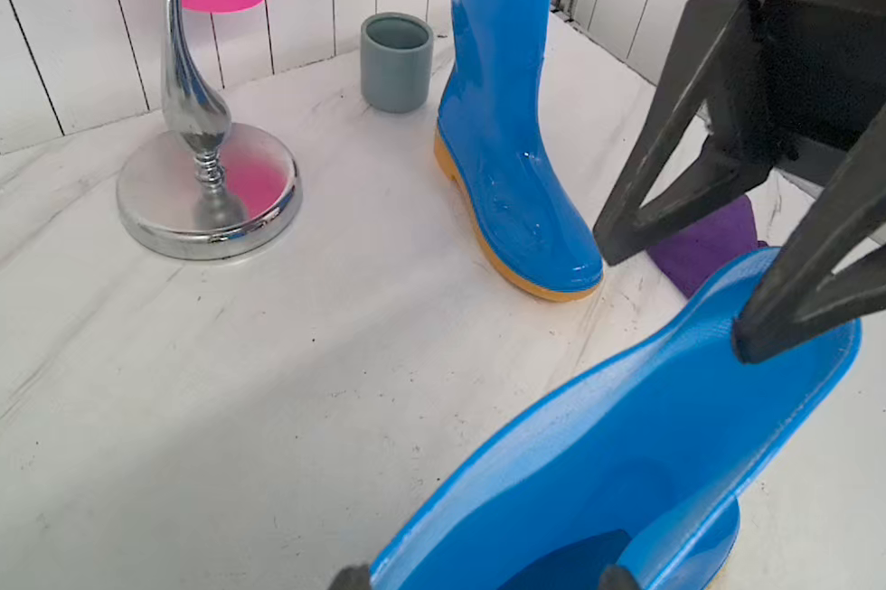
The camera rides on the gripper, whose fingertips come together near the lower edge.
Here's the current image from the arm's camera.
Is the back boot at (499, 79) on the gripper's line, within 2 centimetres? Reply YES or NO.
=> NO
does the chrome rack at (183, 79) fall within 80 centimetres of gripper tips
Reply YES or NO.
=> YES
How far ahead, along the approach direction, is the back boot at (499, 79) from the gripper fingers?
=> Approximately 42.5 centimetres.
